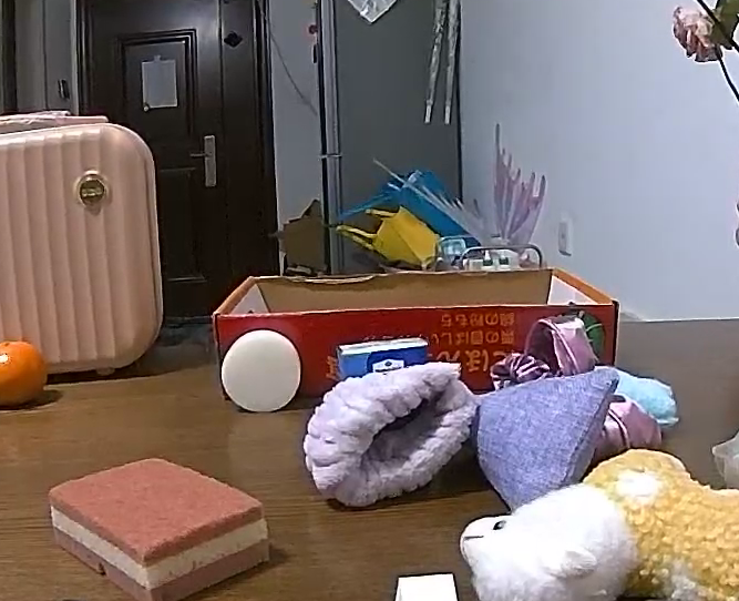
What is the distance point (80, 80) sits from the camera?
15.850 feet

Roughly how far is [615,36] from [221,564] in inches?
68.82

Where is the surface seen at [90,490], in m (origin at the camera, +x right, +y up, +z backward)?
(-0.143, -0.095, -0.400)

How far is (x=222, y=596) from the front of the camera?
0.356 meters

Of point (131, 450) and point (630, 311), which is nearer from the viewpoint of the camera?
point (131, 450)

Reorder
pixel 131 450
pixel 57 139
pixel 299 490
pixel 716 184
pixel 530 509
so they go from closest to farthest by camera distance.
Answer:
pixel 530 509 < pixel 299 490 < pixel 131 450 < pixel 57 139 < pixel 716 184

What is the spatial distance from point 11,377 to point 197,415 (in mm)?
179

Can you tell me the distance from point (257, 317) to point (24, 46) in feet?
13.563

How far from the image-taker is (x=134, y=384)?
73.2 cm

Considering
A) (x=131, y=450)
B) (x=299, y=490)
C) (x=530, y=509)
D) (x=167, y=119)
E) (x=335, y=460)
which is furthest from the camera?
(x=167, y=119)

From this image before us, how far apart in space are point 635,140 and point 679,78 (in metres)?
0.249

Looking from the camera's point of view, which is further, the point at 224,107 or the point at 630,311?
the point at 224,107

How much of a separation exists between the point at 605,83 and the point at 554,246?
0.571 metres

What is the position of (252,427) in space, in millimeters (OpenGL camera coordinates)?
(-87, -92, -602)

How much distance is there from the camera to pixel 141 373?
2.565 feet

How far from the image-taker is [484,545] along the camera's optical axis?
1.043ft

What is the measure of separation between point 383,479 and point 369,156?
3.005 meters

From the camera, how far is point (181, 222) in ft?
16.642

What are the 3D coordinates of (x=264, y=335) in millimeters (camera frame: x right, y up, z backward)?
(-81, -26, -637)

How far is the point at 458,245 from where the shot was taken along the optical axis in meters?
2.732

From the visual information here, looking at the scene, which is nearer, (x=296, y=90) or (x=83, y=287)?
(x=83, y=287)

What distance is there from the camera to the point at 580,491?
1.100 ft

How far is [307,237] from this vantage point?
4725mm
